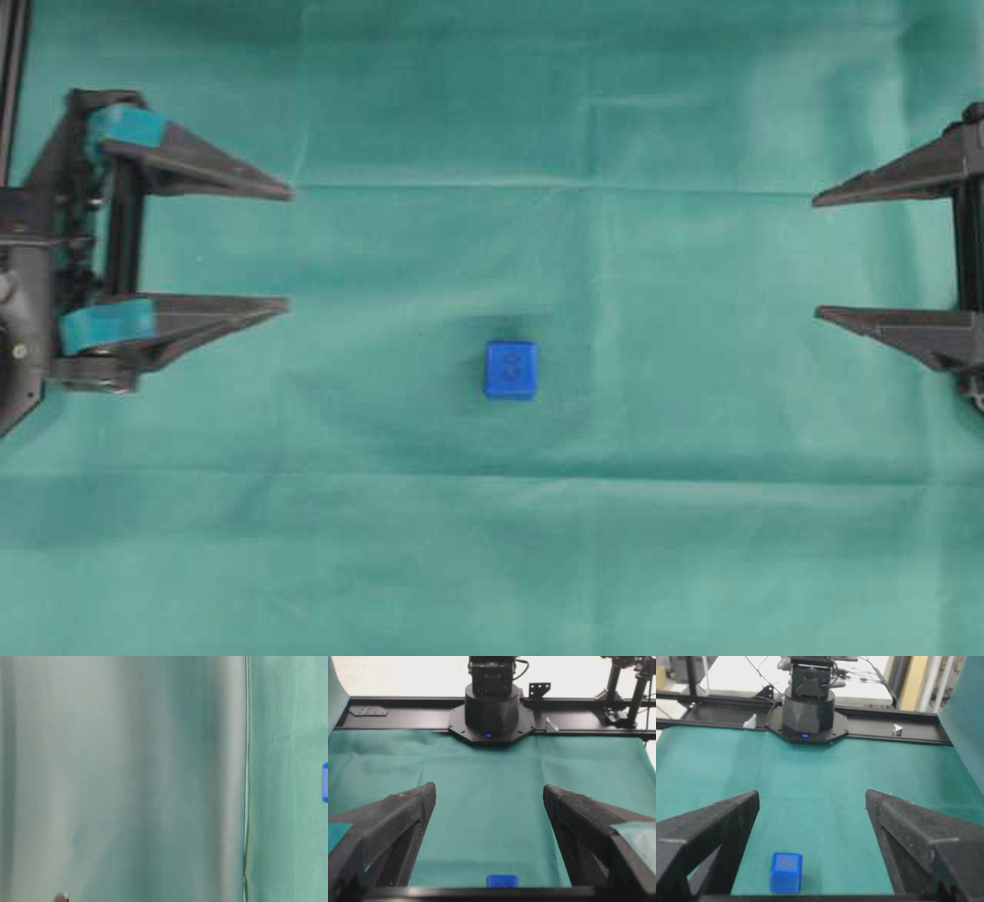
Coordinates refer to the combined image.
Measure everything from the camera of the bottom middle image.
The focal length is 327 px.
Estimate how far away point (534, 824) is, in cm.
53.9
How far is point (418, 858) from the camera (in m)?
0.485
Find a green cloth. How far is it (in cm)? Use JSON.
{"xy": [492, 795], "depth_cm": 59.4}
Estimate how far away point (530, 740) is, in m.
0.731
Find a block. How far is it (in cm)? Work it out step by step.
Pixel: (502, 880)
Opposite edges: (486, 881), (518, 881)
Span in pixels = 518 − 486 = 32 px
Actual span ≈ 3.9 cm
Depth = focal length × actual span / span in pixels = 327 × 3.9 / 32 = 39.9 cm
